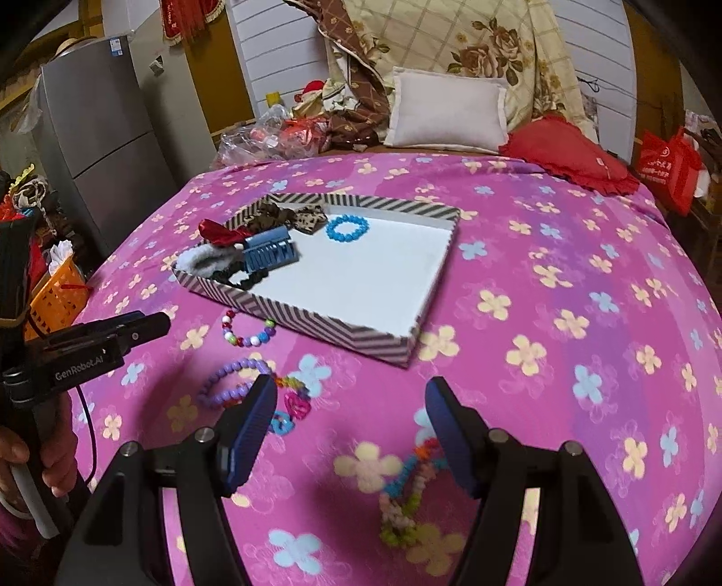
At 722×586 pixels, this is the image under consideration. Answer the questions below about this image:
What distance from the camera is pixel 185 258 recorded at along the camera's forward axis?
0.306 m

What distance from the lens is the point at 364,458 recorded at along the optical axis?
0.580 feet

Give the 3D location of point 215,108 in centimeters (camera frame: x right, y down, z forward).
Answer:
(-70.0, -105.6, 105.0)

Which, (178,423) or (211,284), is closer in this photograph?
(178,423)

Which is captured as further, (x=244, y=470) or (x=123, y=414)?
(x=123, y=414)

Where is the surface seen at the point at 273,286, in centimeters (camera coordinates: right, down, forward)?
(-8.8, -2.6, 31.9)

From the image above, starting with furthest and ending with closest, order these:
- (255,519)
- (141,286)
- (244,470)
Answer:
(141,286) → (255,519) → (244,470)

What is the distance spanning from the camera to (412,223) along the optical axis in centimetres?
36.4

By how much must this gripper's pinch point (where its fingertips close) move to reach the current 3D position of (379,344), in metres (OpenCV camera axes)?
(0.022, -0.010, 0.075)

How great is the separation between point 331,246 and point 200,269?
0.177 meters

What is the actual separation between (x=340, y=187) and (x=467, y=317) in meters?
0.383

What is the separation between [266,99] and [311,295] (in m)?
1.194

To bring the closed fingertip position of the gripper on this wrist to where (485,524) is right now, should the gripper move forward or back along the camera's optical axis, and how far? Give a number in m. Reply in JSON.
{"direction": "back", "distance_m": 0.088}

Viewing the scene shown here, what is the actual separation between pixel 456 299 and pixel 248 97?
1380mm

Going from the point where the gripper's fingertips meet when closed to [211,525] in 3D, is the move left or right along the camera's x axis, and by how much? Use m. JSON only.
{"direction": "left", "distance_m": 0.031}

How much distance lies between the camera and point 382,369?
8.88 inches

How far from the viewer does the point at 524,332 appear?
221 millimetres

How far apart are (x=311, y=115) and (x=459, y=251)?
93.5cm

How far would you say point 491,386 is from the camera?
19.4 centimetres

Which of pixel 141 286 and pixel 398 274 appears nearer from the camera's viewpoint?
pixel 398 274

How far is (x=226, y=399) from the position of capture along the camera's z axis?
214 millimetres

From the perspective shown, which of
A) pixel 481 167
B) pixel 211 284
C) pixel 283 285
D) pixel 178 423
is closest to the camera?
pixel 178 423

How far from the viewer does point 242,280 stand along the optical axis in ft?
1.027

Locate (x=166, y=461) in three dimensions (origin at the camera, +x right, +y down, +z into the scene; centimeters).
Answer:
(-5.7, 4.8, 6.2)

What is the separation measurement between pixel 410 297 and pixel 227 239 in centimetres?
23.6

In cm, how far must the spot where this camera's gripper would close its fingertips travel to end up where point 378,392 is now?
9.1

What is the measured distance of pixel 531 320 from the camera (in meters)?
0.228
